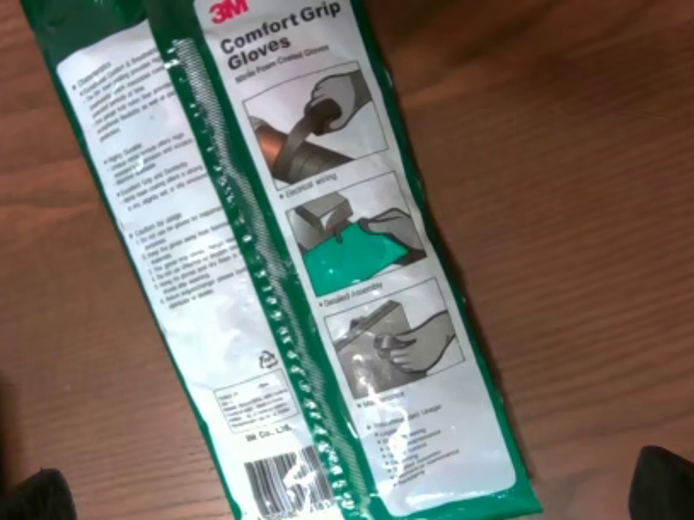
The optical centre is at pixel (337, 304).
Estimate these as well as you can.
Q1. quick one: x, y, z of the green glove pack from the camera in meters? axes x right, y down, z forward.
A1. [-0.045, -0.085, 0.225]

Q2. Measured from the gripper fingertips, where does the white barcode label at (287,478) sit? Use meters and the camera axes x right, y down, z forward, and give x, y, z.
A2. [-0.023, 0.044, 0.157]

